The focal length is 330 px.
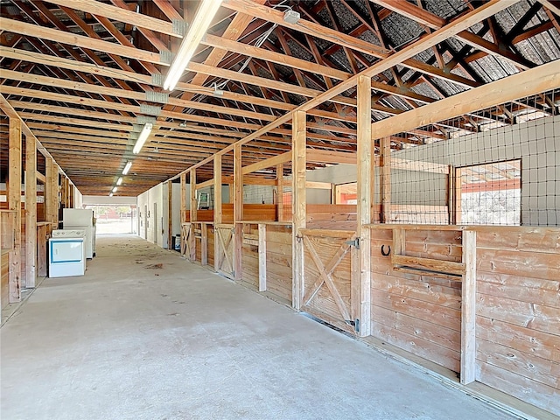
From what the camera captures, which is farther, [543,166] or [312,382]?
[543,166]

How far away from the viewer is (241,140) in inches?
255

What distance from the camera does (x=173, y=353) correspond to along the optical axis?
2.98m

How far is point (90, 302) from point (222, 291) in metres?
1.91

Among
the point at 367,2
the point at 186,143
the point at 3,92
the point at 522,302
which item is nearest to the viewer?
the point at 522,302

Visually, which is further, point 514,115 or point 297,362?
point 514,115

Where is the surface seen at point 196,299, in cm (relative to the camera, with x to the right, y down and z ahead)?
(-124, 133, 496)

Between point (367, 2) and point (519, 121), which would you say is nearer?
point (367, 2)

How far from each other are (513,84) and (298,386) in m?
2.69

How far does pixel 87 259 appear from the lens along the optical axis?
9.45 meters

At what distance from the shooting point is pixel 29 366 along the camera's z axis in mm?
2734

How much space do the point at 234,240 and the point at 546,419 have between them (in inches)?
204

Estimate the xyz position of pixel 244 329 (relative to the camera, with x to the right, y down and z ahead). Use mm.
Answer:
(-385, 1298, 3641)

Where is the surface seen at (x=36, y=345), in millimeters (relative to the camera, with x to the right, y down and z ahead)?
(-2327, 1291, 3199)

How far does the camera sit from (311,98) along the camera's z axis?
4.32m

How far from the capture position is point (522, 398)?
215cm

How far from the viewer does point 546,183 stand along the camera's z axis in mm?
4797

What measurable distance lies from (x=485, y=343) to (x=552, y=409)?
47 cm

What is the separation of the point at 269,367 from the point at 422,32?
3.45 m

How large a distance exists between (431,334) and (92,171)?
1142 cm

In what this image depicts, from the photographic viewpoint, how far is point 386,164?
5.52m

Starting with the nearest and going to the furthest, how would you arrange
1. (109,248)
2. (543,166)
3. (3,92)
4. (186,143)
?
(3,92), (543,166), (186,143), (109,248)

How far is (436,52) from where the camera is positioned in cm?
361
